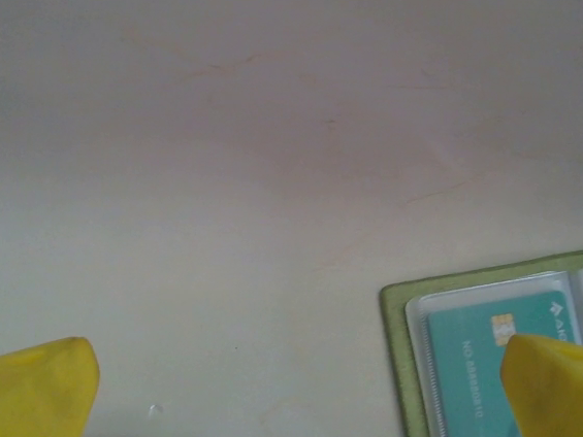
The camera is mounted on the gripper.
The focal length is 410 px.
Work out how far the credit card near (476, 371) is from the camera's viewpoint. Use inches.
approximately 6.0 inches

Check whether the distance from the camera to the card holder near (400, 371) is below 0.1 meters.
no

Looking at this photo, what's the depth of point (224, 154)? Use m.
approximately 0.161 meters

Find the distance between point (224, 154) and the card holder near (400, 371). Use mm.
approximately 110 millimeters

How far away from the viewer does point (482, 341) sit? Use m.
approximately 0.154 meters

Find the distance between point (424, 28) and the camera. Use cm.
approximately 17.1 centimeters

